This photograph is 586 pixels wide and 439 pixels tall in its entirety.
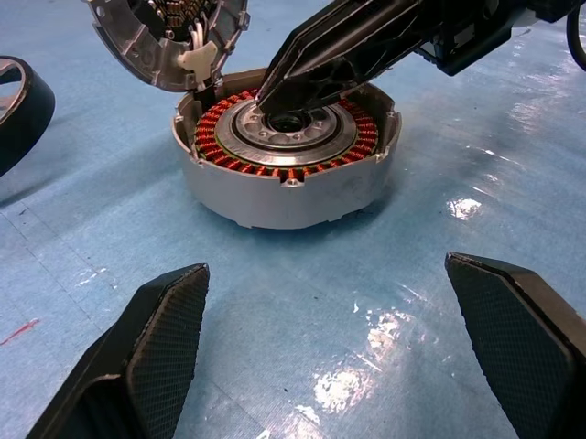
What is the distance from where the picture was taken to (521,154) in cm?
19.4

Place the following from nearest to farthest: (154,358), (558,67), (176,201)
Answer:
(154,358) → (176,201) → (558,67)

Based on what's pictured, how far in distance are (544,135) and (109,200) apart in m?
0.236

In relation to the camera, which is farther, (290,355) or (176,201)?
(176,201)

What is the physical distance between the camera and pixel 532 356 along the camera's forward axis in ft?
0.225

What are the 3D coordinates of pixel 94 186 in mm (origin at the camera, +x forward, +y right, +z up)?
(164, -92, 17)

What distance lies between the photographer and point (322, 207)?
0.129m

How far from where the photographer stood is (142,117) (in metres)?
0.205

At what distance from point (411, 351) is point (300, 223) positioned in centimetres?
5.7

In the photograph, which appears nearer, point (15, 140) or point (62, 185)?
point (15, 140)

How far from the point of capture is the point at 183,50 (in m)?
0.151

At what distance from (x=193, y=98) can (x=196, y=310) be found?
107 millimetres

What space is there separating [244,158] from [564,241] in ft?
0.453

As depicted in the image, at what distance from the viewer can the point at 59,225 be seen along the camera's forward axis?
0.147 meters

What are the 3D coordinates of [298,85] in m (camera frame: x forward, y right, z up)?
(0.136, 0.002, 0.052)

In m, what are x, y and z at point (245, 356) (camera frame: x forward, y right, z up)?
(0.112, -0.015, -0.042)

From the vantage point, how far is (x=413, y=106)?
0.737 ft

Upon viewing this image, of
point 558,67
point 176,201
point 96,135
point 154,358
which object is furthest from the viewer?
point 558,67

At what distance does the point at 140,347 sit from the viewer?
0.211 feet

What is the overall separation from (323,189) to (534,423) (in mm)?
82

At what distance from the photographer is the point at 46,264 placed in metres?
0.134

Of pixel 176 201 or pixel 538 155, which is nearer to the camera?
pixel 176 201

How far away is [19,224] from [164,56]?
3.59 inches
